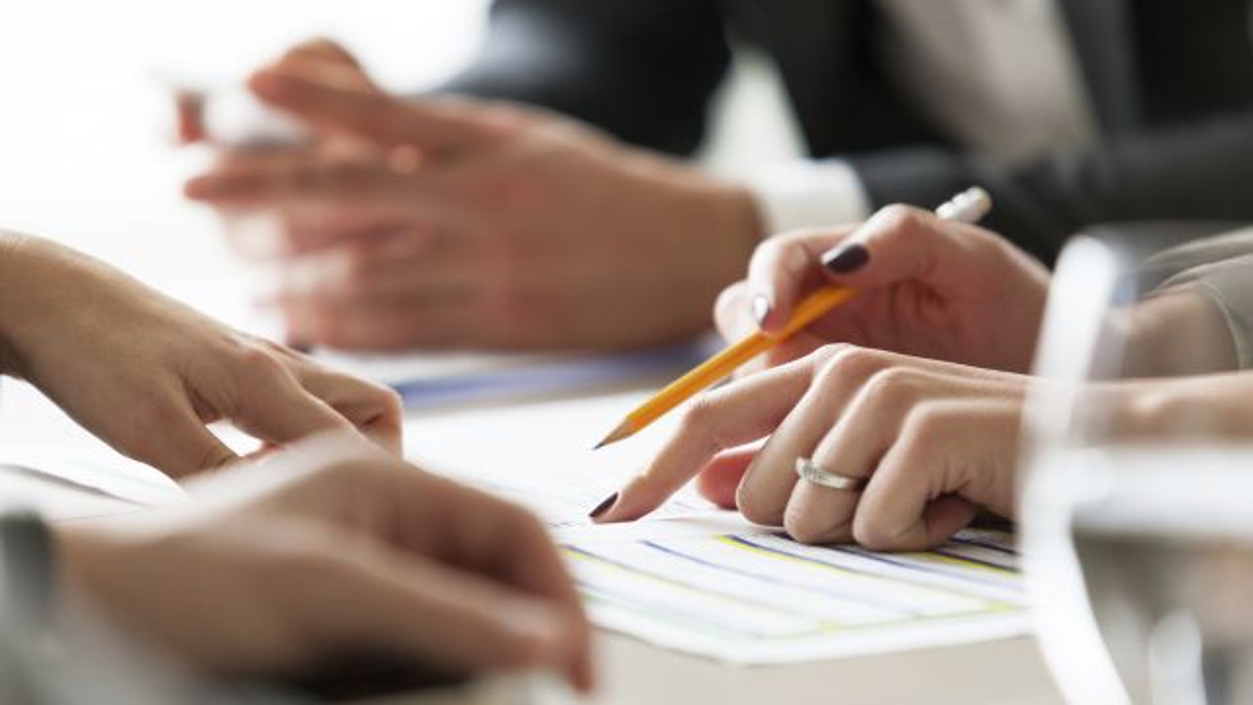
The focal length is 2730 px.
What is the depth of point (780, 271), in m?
0.898
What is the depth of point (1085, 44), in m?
1.323
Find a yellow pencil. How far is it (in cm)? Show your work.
Location: (764, 341)
Endpoints: (600, 447), (987, 196)
Size in pixels = sqrt((987 - 600)^2 + (447 - 196)^2) = 461 px
Actual size ≈ 15.0 cm
Depth = focal length * actual size / size in pixels = 2730 * 15.0 / 461 = 88.8 cm
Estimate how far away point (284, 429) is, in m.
0.850
